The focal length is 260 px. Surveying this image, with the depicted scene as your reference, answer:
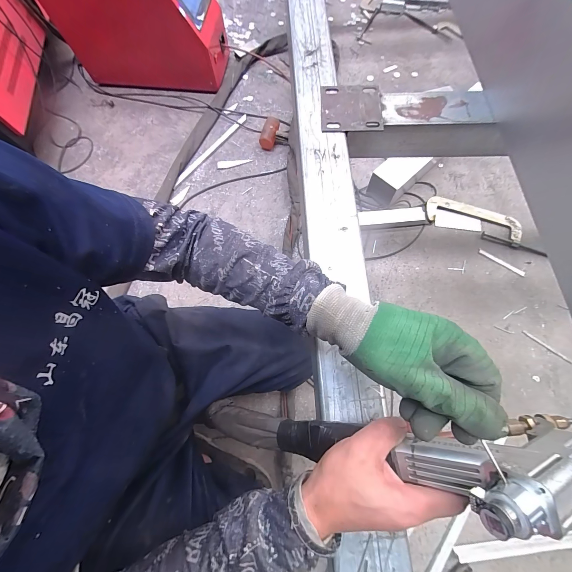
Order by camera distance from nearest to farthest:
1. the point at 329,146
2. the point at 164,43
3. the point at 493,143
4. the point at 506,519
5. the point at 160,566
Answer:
the point at 506,519 < the point at 160,566 < the point at 329,146 < the point at 493,143 < the point at 164,43

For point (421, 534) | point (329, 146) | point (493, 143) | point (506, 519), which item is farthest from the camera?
point (421, 534)

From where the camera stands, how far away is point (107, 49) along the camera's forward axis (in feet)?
3.65

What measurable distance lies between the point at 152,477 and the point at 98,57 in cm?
161.8

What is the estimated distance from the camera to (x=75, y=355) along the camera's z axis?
0.23 meters

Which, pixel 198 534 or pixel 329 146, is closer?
pixel 198 534

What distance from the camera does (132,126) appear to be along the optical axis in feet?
3.71

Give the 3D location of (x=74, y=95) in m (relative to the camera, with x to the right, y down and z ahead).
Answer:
(-0.969, -0.871, 1.189)

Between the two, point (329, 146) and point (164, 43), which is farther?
point (164, 43)

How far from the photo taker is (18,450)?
123 millimetres

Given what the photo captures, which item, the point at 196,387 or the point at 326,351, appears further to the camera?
the point at 196,387

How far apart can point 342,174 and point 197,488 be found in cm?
53.9

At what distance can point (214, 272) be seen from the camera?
0.29 meters

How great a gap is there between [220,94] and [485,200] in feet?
3.82

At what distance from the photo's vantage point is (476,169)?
101.6cm

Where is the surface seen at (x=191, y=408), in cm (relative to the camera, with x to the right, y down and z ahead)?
(-16.0, 20.8, 44.1)

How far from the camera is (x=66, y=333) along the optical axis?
8.76 inches

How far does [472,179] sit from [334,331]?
1114 millimetres

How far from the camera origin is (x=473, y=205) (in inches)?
37.39

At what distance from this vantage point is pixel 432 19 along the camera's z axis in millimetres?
1463

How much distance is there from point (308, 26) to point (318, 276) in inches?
24.64

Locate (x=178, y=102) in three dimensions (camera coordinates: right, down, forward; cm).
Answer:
(-48.3, -82.5, 116.6)

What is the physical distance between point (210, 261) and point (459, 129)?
0.51 metres
